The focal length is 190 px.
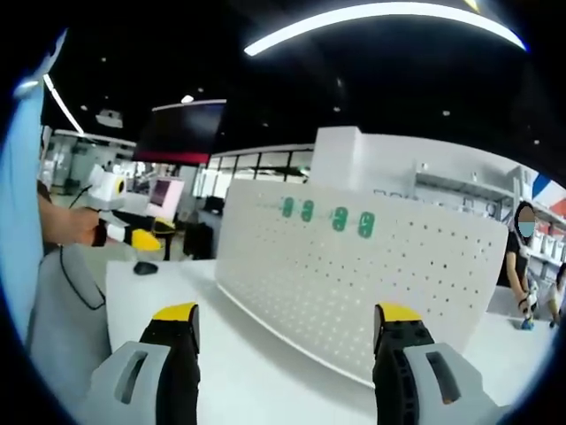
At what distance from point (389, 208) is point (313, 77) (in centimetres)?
238.2

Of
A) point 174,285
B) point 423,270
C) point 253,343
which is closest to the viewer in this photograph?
point 423,270

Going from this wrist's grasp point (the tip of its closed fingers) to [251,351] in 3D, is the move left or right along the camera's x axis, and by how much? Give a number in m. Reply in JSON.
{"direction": "left", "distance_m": 0.087}

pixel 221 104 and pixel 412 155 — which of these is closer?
pixel 221 104

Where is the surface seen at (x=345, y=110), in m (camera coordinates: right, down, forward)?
(0.868, -1.610, 2.321)

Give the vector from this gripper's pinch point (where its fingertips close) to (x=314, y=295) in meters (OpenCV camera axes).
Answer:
(0.046, 0.098, 0.228)

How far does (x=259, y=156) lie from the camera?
4755 mm

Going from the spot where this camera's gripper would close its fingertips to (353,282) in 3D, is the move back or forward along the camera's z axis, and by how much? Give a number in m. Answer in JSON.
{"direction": "forward", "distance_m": 0.180}

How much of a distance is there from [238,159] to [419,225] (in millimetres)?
5440

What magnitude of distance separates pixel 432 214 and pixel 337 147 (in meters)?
2.843

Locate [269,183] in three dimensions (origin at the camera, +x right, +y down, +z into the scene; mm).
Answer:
(-42, -90, 463)

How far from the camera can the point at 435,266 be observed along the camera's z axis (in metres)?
0.218

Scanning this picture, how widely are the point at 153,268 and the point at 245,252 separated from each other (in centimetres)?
36.5

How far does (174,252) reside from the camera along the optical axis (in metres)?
2.676

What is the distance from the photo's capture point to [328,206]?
35.4 cm

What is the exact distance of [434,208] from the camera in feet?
0.743

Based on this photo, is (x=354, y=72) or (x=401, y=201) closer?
(x=401, y=201)

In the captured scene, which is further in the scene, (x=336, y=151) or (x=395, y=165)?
(x=336, y=151)

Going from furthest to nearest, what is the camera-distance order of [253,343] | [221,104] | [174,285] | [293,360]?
1. [221,104]
2. [174,285]
3. [253,343]
4. [293,360]

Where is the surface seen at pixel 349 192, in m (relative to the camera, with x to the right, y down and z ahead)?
(0.116, -0.050, 0.327)

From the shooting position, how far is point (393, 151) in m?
2.384

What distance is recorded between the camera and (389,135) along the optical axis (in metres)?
2.413

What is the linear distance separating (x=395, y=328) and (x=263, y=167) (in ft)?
15.797

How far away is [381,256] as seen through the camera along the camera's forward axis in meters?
0.280

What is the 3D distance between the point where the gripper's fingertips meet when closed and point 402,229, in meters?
0.225

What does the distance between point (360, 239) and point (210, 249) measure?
8.716 feet

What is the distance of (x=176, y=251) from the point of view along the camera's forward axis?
2.744m
